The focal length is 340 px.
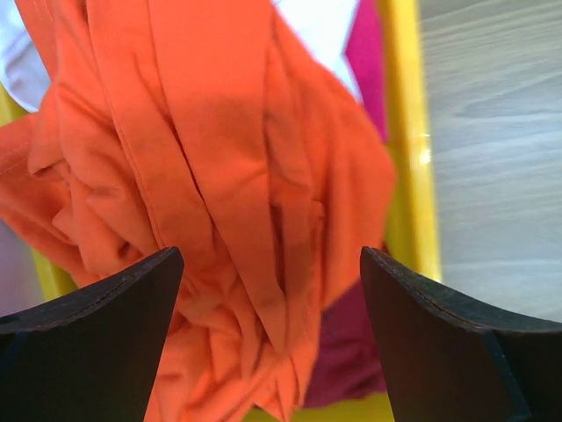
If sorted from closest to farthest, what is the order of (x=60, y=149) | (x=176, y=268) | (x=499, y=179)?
(x=176, y=268) → (x=60, y=149) → (x=499, y=179)

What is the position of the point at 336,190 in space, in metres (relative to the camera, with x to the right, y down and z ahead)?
(0.027, -0.013, 0.172)

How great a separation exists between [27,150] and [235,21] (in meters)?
0.132

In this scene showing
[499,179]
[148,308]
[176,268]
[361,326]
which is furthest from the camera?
[499,179]

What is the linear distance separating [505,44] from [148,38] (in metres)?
0.220

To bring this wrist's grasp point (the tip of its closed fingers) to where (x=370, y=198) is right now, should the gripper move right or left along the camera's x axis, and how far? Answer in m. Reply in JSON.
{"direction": "right", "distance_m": 0.051}

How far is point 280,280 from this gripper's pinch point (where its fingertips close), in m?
0.038

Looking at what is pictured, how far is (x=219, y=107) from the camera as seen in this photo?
0.158 metres

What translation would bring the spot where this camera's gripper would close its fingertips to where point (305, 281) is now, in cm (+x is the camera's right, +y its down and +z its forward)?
(1.7, 1.9, 3.4)

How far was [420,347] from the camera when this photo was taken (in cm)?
8.6

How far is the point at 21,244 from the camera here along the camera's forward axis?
0.213 meters

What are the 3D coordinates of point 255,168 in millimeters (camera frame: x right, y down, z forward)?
(-13, -23, 165)

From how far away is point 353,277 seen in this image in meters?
0.190

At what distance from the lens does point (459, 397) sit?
0.227ft

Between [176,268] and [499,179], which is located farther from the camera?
[499,179]

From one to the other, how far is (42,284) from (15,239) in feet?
0.105

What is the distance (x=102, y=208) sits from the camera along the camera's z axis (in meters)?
0.171

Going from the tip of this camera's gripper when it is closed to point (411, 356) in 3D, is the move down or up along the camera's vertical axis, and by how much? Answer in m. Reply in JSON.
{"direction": "down", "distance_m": 0.022}

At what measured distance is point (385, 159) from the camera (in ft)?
0.566

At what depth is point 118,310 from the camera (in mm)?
94

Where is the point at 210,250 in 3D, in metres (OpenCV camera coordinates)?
(-0.037, 0.017, 0.176)

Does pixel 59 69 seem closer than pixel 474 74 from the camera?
Yes

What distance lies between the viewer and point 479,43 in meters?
0.224

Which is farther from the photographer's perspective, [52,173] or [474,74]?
[474,74]

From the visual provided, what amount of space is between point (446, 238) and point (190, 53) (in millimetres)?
207

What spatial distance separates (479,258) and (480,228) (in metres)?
0.022

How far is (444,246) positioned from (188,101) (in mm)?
200
